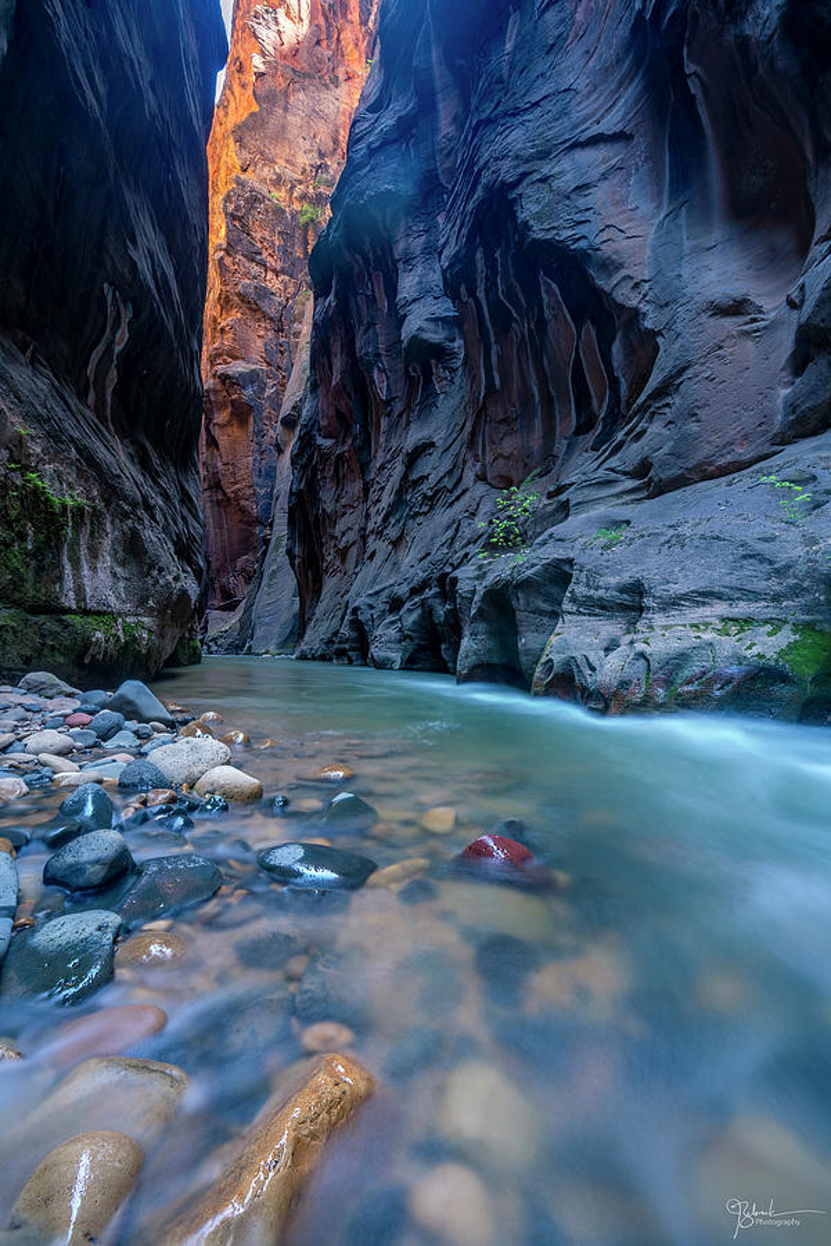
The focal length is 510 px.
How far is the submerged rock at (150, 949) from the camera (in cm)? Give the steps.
Edge pixels: (118, 949), (185, 948)
Actual size ≈ 16.6 cm
Apparent size = sqrt((185 - 118)^2 + (949 - 948)^2) = 67 px
Distance = focal length * actual size / apparent size = 510 * 16.6 / 67 = 126.4 cm
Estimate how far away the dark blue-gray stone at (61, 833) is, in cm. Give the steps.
Edge pixels: (39, 841), (77, 821)
Actual size ≈ 15.3 cm
Apparent size = sqrt((77 - 39)^2 + (841 - 821)^2) = 43 px
Distance = focal length * actual size / apparent size = 510 * 15.3 / 43 = 181.5 cm
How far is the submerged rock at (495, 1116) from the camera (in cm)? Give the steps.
Edge pixels: (490, 1063), (491, 1166)
Actual size ≈ 17.3 cm
Apparent size = sqrt((491 - 490)^2 + (1166 - 1063)^2) = 103 px
Distance = focal length * actual size / apparent size = 510 * 17.3 / 103 = 85.7 cm
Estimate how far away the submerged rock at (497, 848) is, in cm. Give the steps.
Edge pixels: (463, 849), (533, 858)
Actual size ≈ 24.2 cm
Apparent size = sqrt((533 - 463)^2 + (858 - 849)^2) = 71 px
Distance = focal length * actual size / apparent size = 510 * 24.2 / 71 = 173.8 cm
